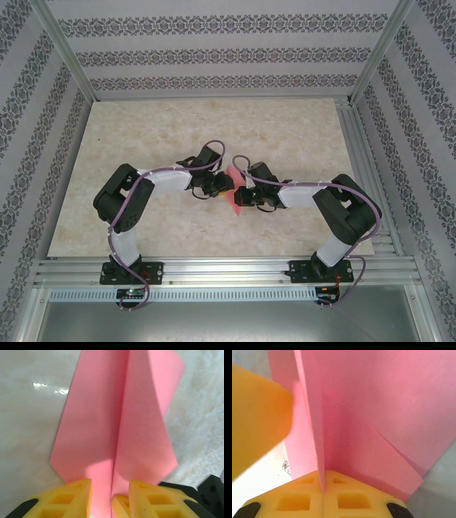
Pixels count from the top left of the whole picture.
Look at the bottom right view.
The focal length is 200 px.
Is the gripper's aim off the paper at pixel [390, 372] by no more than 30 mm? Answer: Nope.
